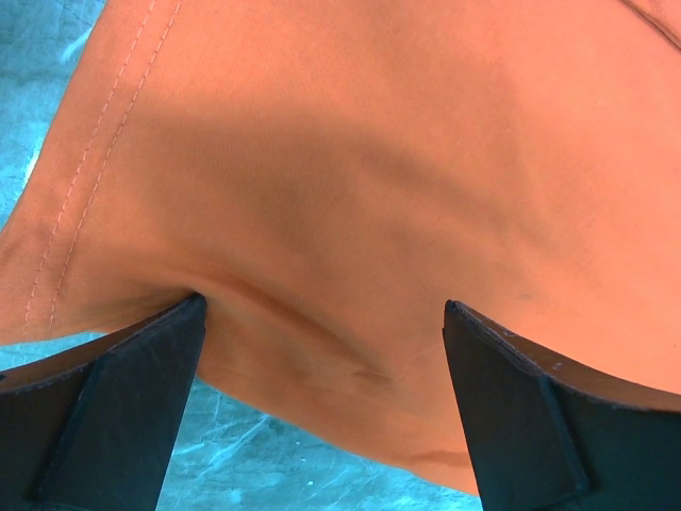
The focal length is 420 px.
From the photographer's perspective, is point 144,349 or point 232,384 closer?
point 144,349

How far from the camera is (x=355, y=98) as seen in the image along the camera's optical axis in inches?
5.57

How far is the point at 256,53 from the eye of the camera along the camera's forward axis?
130mm

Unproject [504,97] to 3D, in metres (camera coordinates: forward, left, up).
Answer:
(0.154, -0.062, 0.060)

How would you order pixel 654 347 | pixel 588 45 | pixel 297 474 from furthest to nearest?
pixel 654 347
pixel 297 474
pixel 588 45

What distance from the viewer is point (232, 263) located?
150 millimetres

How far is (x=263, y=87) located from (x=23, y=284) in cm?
10.0

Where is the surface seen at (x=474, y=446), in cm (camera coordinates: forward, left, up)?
(11.4, -3.7, -5.2)

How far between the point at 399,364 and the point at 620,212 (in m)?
0.121

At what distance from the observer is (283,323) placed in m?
0.163

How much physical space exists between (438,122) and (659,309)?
163mm

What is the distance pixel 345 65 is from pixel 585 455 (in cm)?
12.5

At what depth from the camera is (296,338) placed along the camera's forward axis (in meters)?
0.167

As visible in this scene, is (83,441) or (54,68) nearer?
(83,441)

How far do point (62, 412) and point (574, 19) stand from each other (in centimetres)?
19.4

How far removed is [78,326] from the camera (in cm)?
14.2

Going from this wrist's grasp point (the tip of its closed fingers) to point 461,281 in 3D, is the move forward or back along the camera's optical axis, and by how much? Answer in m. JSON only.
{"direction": "forward", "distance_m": 0.028}

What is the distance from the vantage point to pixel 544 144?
165mm

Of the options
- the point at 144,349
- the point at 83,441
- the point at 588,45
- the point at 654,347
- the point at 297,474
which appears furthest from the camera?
the point at 654,347

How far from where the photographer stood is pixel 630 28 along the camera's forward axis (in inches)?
6.19

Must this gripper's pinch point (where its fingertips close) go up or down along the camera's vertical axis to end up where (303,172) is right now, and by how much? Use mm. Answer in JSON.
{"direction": "up", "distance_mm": 47}

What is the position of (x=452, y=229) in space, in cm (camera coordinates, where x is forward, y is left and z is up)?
(16.8, -4.6, 1.2)

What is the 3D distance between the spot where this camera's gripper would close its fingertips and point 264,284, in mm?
24

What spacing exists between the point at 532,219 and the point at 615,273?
0.198 feet

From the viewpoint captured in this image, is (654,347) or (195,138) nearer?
(195,138)

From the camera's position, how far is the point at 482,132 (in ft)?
0.514

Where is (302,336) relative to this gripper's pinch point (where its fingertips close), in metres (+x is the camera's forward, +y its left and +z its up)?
(0.018, 0.009, -0.014)
